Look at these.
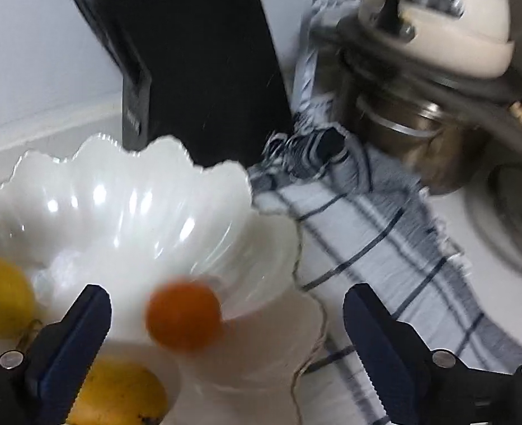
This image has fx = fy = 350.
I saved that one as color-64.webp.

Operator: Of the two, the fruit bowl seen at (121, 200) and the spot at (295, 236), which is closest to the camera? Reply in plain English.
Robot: Measured from the camera, the closer of the fruit bowl seen at (121, 200) and the spot at (295, 236) is the spot at (295, 236).
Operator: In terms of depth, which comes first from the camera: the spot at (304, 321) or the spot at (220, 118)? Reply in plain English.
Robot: In the comparison between the spot at (304, 321) and the spot at (220, 118), the closer to the camera is the spot at (304, 321).
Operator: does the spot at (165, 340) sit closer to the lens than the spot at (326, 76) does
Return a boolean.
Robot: true
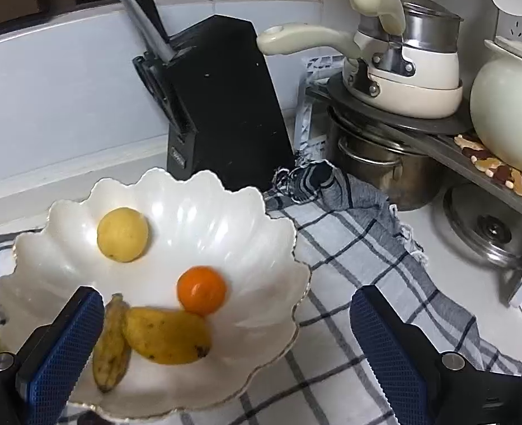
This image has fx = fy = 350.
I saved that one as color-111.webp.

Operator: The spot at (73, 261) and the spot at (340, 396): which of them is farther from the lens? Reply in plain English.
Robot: Between the spot at (73, 261) and the spot at (340, 396), the one lying at greater depth is the spot at (73, 261).
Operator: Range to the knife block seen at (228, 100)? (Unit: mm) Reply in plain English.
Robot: Relative to the camera, the knife block seen at (228, 100) sits at a depth of 363 mm.
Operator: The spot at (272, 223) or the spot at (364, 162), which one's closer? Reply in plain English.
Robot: Of the spot at (364, 162) and the spot at (272, 223), the lower depth value goes to the spot at (272, 223).
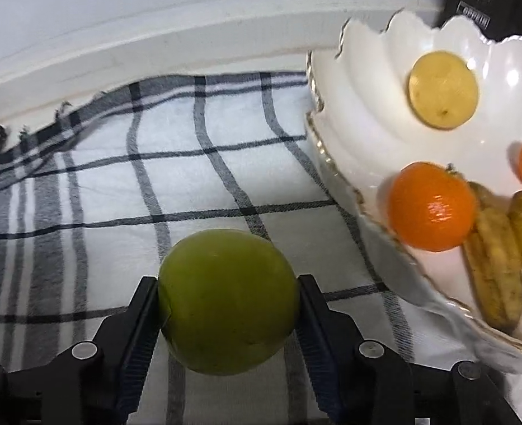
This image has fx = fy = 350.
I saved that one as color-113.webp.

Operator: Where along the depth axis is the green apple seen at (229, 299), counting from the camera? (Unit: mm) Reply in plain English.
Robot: In this image, the depth of the green apple seen at (229, 299) is roughly 90 mm.
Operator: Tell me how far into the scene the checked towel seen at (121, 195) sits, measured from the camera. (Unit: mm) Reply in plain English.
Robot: The camera is separated from the checked towel seen at (121, 195) by 214 mm.
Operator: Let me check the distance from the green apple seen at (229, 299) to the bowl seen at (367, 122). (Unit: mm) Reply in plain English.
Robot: Straight-line distance, the green apple seen at (229, 299) to the bowl seen at (367, 122): 170 mm.
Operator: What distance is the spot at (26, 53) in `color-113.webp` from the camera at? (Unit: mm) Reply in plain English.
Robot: Looking through the camera, the spot at (26, 53) in `color-113.webp` is about 254 mm away.
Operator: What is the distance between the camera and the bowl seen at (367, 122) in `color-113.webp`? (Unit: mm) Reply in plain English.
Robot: The z-distance from the camera to the bowl seen at (367, 122) in `color-113.webp` is 216 mm.
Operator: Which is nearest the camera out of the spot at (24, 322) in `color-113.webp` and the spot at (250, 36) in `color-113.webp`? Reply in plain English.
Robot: Weighing the spot at (24, 322) in `color-113.webp` against the spot at (250, 36) in `color-113.webp` for camera distance, the nearer is the spot at (24, 322) in `color-113.webp`.
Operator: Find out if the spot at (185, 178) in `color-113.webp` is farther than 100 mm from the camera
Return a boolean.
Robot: true
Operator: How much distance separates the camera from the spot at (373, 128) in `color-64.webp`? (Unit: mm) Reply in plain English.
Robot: Seen from the camera, the spot at (373, 128) in `color-64.webp` lies at a depth of 319 mm.
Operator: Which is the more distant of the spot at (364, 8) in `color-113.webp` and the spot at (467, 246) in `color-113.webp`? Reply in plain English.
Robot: From the camera's viewpoint, the farther of the spot at (364, 8) in `color-113.webp` and the spot at (467, 246) in `color-113.webp` is the spot at (364, 8) in `color-113.webp`.
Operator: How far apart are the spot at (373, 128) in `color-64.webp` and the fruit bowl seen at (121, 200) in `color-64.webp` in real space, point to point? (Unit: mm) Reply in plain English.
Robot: The distance of the spot at (373, 128) in `color-64.webp` from the fruit bowl seen at (121, 200) in `color-64.webp` is about 241 mm.
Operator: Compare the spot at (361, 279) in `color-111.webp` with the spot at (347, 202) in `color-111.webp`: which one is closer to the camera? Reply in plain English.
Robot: When the spot at (361, 279) in `color-111.webp` and the spot at (347, 202) in `color-111.webp` are compared by distance to the camera, the closer is the spot at (361, 279) in `color-111.webp`.
